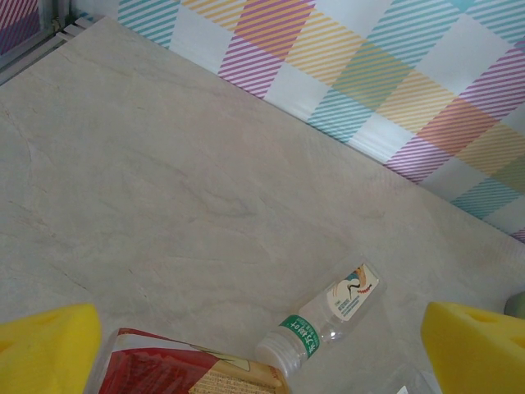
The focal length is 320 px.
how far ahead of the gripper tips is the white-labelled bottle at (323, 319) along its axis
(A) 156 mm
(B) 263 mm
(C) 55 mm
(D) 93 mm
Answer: A
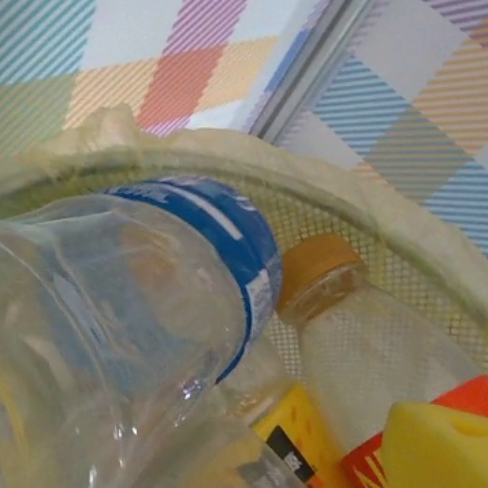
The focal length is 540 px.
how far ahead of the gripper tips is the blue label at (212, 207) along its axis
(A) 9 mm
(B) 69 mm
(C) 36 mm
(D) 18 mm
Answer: B
